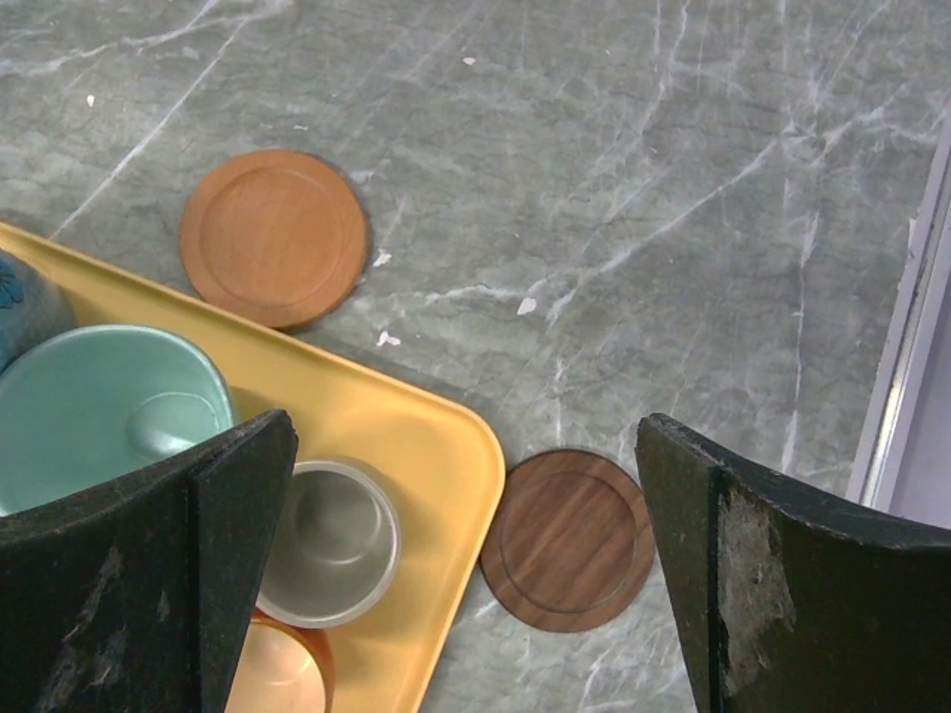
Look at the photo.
To look directly at the blue flowered cup, should a person facing the camera head-on turn left or right?
=> right
To retreat from the blue flowered cup, should a gripper at the image's centre head right or left in the picture?
=> right
